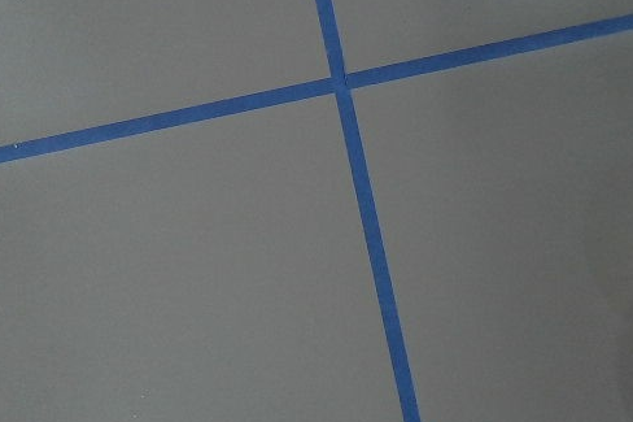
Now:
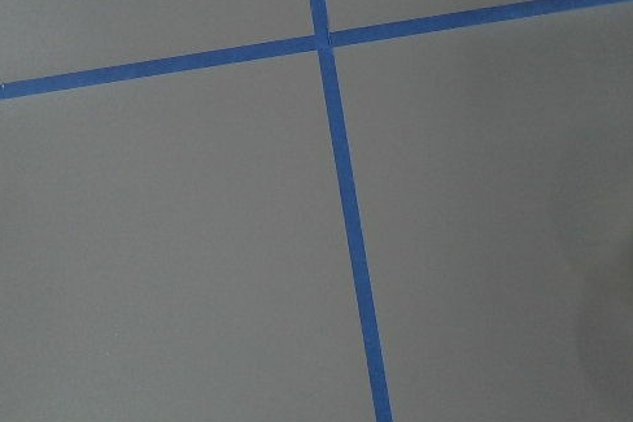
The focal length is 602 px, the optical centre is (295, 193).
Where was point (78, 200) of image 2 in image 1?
[99, 259]
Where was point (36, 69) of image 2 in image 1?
[50, 127]
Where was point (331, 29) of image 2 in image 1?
[348, 70]
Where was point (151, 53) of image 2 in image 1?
[165, 105]
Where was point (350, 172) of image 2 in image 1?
[376, 215]
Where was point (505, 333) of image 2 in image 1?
[544, 373]
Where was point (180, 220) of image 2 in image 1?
[204, 273]
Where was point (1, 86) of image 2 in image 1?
[15, 146]
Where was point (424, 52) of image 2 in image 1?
[445, 89]
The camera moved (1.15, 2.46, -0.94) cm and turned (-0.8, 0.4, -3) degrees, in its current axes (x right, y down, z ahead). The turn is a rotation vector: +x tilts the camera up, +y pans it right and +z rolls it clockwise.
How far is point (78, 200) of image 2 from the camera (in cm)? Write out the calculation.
Same point in image 1: (99, 259)
Lens distortion: small
Corrected for the turn = (99, 259) rotated by (0.8, -0.4, 3) degrees = (92, 240)
Disparity in y = 240 − 200 = 40 px
Pixels from centre = 240 − 193 = 47 px
Depth = (focal length × move down − pixels from centre × move ahead) / disparity = (602 × 2.46 − 47 × (-0.94)) / 40 = (1480.92 − (-44.18)) / 40 = 1525.1 / 40 = 38.1 cm
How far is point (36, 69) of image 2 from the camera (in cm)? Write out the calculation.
Same point in image 1: (50, 127)
Lens distortion: small
Corrected for the turn = (50, 127) rotated by (0.8, -0.4, 3) degrees = (49, 105)
Disparity in y = 105 − 69 = 36 px
Pixels from centre = 105 − 193 = -88 px
Depth = (focal length × move down − pixels from centre × move ahead) / disparity = (602 × 2.46 − (-88) × (-0.94)) / 36 = (1480.92 − 82.72) / 36 = 1398.2 / 36 = 38.8 cm
